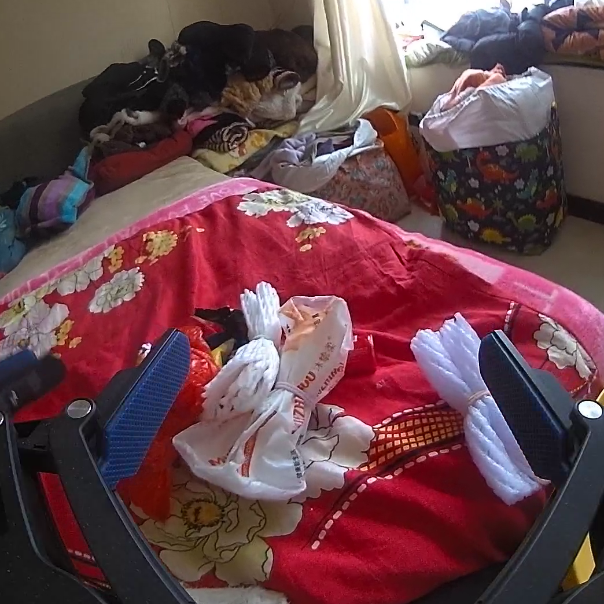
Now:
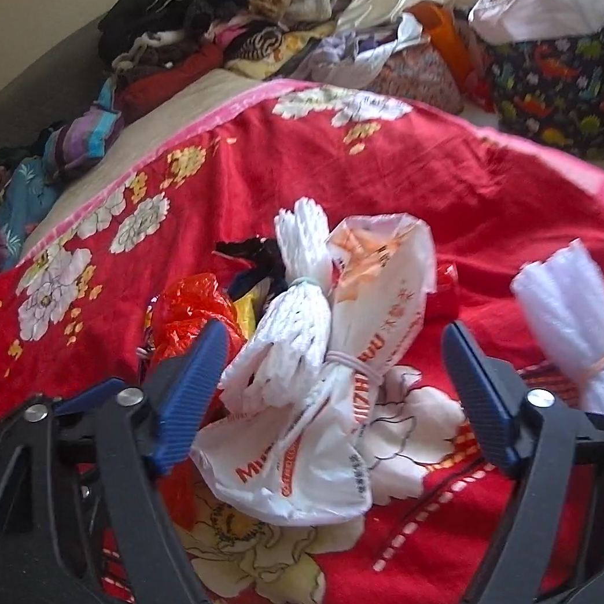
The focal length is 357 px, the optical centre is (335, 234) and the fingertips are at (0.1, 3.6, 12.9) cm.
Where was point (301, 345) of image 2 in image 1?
[260, 368]
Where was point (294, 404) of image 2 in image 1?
[254, 410]
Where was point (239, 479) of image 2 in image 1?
[211, 465]
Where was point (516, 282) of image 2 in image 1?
[413, 342]
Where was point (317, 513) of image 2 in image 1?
[267, 487]
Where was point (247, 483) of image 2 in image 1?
[218, 466]
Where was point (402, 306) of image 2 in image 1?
[328, 353]
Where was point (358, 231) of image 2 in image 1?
[301, 306]
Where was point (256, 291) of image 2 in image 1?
[224, 346]
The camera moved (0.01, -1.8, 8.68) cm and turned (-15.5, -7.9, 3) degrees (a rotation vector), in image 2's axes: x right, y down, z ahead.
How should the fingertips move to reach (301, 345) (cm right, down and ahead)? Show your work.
Same point in image 1: (260, 368)
Lens distortion: too large to triangulate
Depth ≈ 13.3 cm
Right of the camera ≈ -1.3 cm
Down from the camera ≈ 4.3 cm
From the fingertips = (right, down, depth) − fingertips = (-1.3, 4.3, 13.3) − (0.1, 3.6, 12.9) = (-1.4, 0.7, 0.4) cm
Between the fingers? yes
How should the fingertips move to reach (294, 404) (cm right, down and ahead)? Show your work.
Same point in image 1: (254, 410)
Lens distortion: too large to triangulate
Depth ≈ 13.8 cm
Right of the camera ≈ -1.8 cm
Down from the camera ≈ 7.2 cm
From the fingertips = (right, down, depth) − fingertips = (-1.8, 7.2, 13.8) − (0.1, 3.6, 12.9) = (-1.9, 3.6, 0.9) cm
Between the fingers? no
